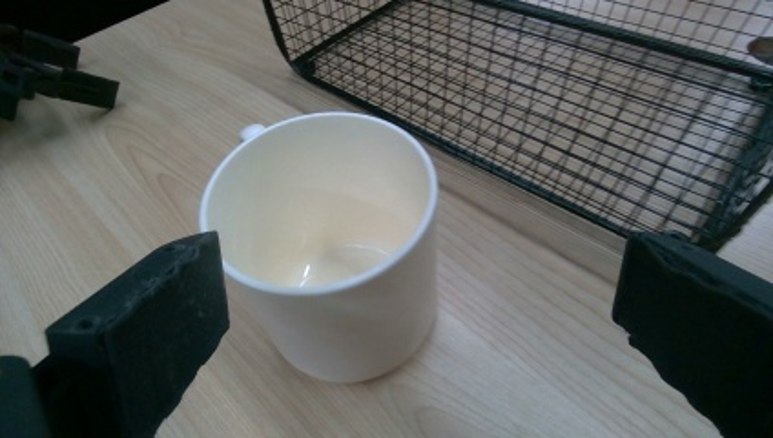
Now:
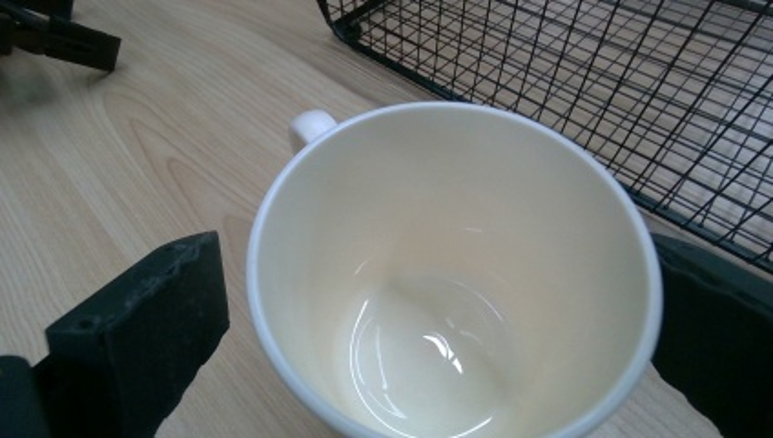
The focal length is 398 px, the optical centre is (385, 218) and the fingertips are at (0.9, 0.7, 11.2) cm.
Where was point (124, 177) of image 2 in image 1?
[124, 190]
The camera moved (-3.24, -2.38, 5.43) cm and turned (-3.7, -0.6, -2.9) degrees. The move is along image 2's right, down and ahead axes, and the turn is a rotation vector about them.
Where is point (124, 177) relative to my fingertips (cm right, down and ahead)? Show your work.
In image 1: (124, 190)
Lens distortion: small
Without the rotation = (124, 190) rotated by (3.7, 0.6, 2.9) degrees = (130, 151)
Parallax in y = 151 - 177 = -26 px
Pixels from centre = 151 - 218 = -67 px
Depth = (focal length * move down - pixels from centre * move ahead) / parallax = (398 * (-2.38) - (-67) * 5.43) / (-26) = (-947.24 - (-363.81)) / (-26) = -583.43 / (-26) = 22.4 cm
Right of the camera = (x - centre x) * depth / focal length = (124 - 385) * 22.4 / 398 = -14.7 cm
Down from the camera = (y - centre y) * depth / focal length = (177 - 218) * 22.4 / 398 = -2.3 cm
Offset = (right, down, depth) - fingertips = (-14.7, -2.3, 22.4) - (0.9, 0.7, 11.2) = (-15.6, -3.0, 11.2) cm
Between the fingers? no
